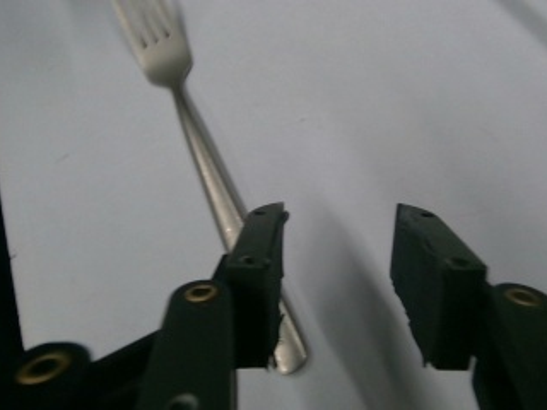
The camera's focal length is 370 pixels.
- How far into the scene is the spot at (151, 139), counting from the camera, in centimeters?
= 16.4
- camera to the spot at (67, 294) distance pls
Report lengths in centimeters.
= 14.5
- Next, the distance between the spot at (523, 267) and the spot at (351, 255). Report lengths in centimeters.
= 5.4
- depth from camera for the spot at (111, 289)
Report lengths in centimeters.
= 14.1
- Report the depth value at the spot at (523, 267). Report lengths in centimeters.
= 11.1
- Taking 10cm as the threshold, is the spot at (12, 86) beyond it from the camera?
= yes
